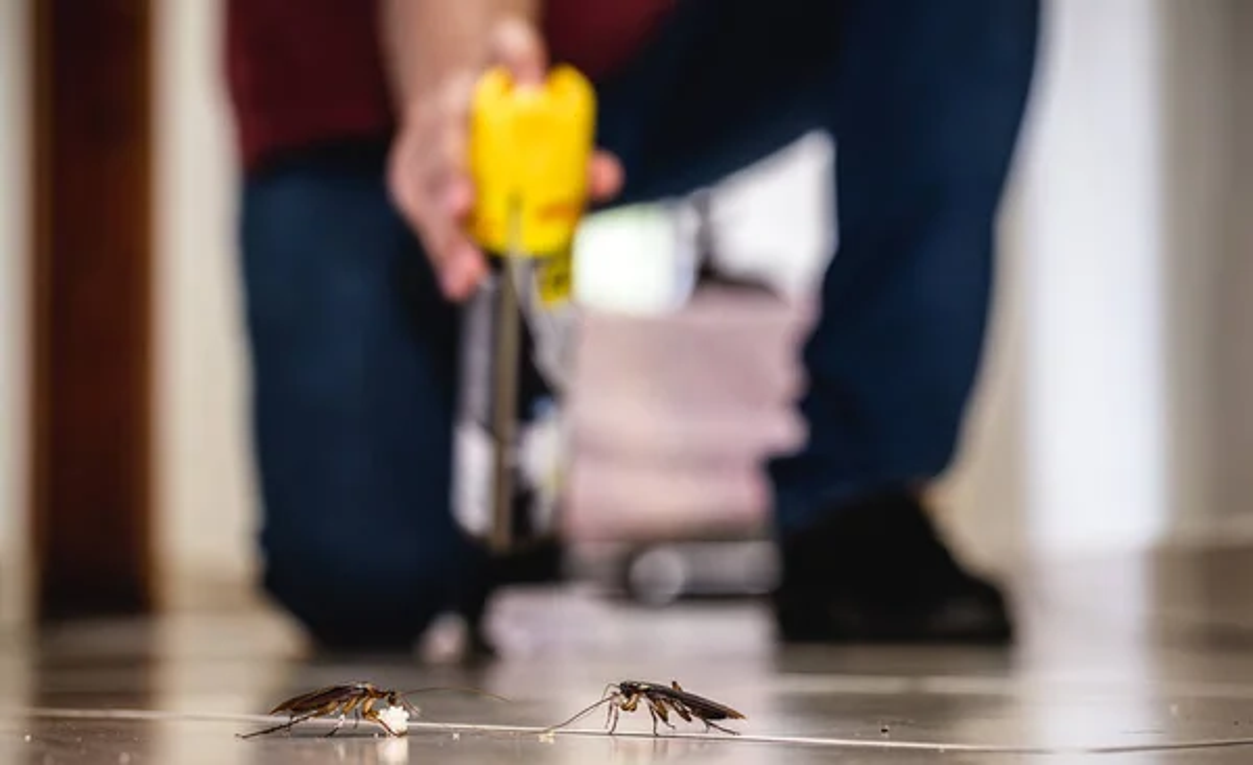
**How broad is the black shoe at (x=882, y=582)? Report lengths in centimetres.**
9.7 cm

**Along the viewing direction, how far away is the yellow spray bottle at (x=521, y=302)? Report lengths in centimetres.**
139.1 cm

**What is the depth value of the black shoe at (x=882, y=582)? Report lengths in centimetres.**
159.0 cm

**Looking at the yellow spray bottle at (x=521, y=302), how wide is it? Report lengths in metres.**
0.055 m

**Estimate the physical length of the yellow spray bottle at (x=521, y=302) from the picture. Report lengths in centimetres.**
27.6 cm

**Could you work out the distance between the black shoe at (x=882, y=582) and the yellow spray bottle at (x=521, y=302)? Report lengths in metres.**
0.348 m

